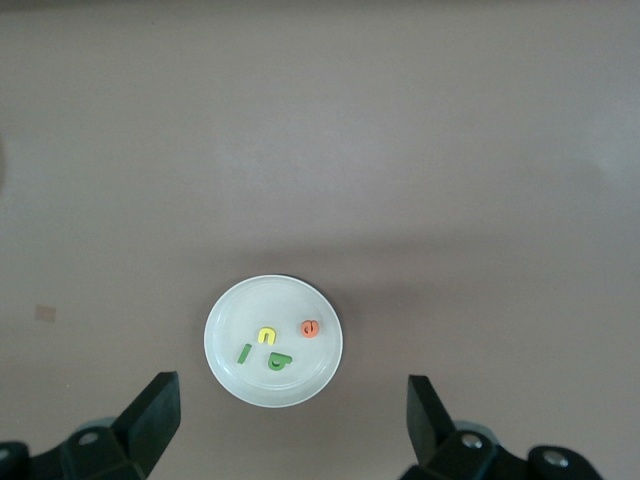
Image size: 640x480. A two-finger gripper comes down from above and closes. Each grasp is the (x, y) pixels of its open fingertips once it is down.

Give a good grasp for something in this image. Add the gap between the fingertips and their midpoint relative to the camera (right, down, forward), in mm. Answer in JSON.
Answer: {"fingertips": [[273, 410], [274, 377]], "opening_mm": 52, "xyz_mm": [-73, 230, 582]}

